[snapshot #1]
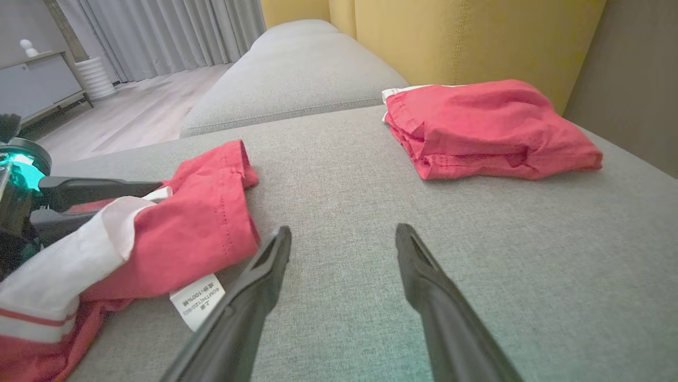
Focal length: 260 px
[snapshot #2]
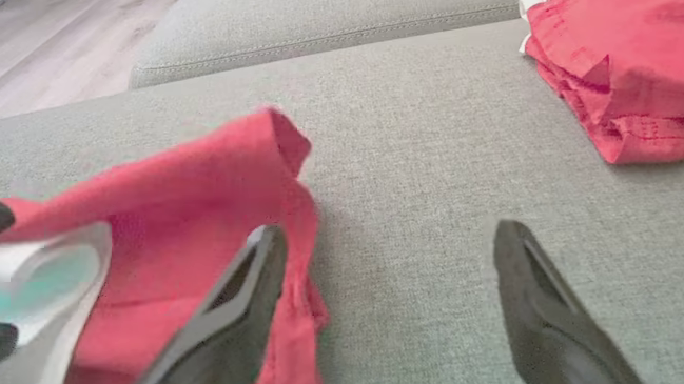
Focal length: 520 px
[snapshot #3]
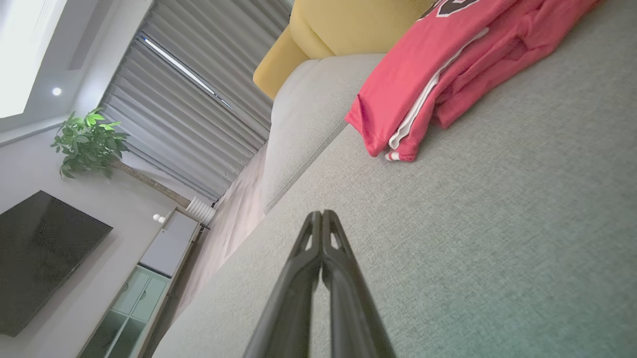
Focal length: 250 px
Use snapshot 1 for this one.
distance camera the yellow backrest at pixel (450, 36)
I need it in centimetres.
The camera's distance to the yellow backrest at pixel (450, 36) comes out to 48.1 centimetres.
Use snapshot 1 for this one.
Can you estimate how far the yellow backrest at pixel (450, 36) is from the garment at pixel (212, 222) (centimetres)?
The Euclidean distance from the garment at pixel (212, 222) to the yellow backrest at pixel (450, 36) measures 54.6 centimetres.
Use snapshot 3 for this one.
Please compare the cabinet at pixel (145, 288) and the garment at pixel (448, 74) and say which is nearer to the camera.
In the comparison between the cabinet at pixel (145, 288) and the garment at pixel (448, 74), the closer to the camera is the garment.
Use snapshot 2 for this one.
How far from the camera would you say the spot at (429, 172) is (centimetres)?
The spot at (429, 172) appears at a camera distance of 24.4 centimetres.
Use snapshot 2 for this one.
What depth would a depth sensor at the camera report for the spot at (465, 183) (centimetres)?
The spot at (465, 183) sits 23.3 centimetres from the camera.
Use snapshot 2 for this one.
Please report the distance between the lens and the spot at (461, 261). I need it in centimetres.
Measured from the camera, the spot at (461, 261) is 19.7 centimetres away.
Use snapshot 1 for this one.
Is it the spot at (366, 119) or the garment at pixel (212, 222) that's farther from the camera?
Between the garment at pixel (212, 222) and the spot at (366, 119), the one that lies farther from the camera is the spot at (366, 119).
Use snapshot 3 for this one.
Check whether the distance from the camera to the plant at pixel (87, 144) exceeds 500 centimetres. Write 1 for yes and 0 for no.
0
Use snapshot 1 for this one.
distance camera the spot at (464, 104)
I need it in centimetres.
The distance between the lens and the spot at (464, 104) is 25.3 centimetres.
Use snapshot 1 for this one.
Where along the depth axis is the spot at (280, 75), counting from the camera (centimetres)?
The picture puts the spot at (280, 75) at a depth of 66.4 centimetres.
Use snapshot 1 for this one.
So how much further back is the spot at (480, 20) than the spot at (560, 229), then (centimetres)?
Relative to the spot at (560, 229), the spot at (480, 20) is further back by 26.9 centimetres.
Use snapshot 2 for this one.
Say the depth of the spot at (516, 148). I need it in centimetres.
The distance between the lens and the spot at (516, 148) is 24.7 centimetres.
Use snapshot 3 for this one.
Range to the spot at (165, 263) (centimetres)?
The z-distance from the camera to the spot at (165, 263) is 230.8 centimetres.
